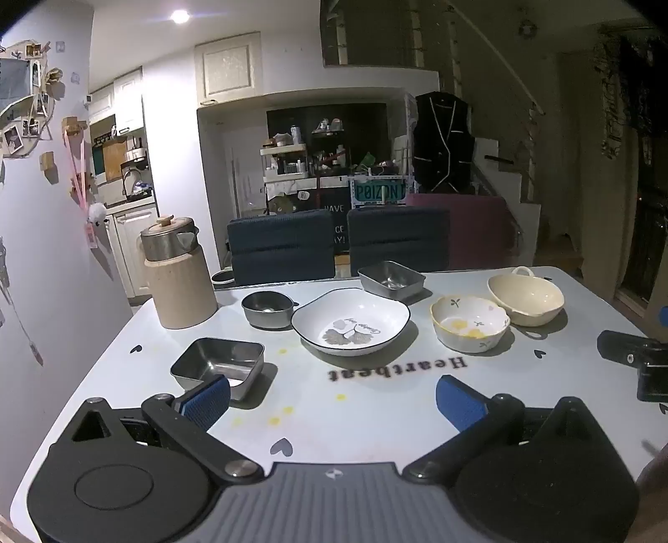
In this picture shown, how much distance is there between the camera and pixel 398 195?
2009 millimetres

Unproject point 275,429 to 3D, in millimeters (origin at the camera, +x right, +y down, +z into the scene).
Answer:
(-79, 155, 383)

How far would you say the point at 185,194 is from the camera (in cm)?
198.6

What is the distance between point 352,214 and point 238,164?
1734mm

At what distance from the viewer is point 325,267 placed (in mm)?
1127

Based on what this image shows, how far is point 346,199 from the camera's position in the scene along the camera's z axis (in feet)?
6.846

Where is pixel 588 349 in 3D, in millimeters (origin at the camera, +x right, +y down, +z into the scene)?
(480, 74, 450)

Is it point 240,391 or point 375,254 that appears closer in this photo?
point 240,391

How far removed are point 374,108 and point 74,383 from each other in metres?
2.468

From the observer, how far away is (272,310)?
0.643 m

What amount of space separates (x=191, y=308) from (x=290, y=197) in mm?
1701

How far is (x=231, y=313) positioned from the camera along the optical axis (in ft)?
2.184

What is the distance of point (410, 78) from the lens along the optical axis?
5.181ft

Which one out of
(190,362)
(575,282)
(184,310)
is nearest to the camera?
(190,362)

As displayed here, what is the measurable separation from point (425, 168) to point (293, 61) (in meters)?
1.127

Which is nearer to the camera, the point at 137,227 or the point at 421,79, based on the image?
the point at 421,79

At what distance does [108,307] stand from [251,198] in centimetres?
167.4

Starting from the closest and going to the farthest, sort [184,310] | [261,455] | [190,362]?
[261,455], [190,362], [184,310]

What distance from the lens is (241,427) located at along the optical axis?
0.389 meters

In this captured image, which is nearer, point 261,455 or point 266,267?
point 261,455

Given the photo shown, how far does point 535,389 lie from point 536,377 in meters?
0.029

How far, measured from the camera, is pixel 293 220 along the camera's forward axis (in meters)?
1.045

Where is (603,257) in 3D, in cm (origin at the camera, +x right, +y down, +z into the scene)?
(219.8, -43.3, 185.4)
